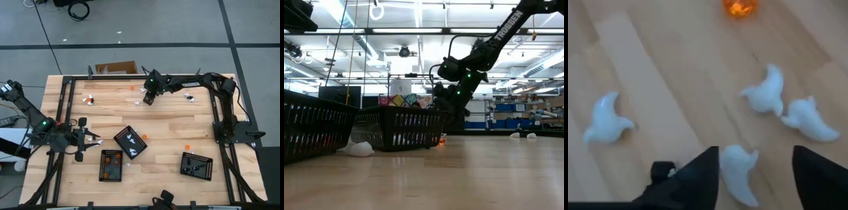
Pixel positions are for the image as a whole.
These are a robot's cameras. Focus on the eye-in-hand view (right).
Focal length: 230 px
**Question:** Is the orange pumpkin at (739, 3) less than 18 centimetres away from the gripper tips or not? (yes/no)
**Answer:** yes

